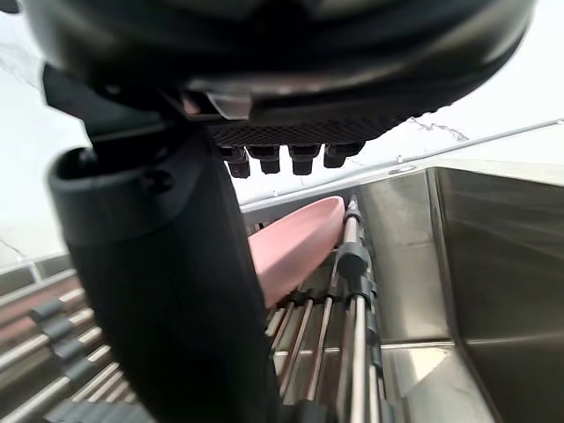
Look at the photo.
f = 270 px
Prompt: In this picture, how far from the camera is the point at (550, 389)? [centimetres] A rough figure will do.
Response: 15

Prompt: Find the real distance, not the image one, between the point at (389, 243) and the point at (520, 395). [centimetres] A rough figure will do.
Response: 15

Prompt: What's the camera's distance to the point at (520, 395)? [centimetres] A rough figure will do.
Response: 18

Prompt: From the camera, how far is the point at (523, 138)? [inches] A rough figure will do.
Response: 14

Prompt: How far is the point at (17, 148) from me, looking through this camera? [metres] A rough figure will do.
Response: 0.61

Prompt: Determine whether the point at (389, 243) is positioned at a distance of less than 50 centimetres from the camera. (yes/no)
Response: yes

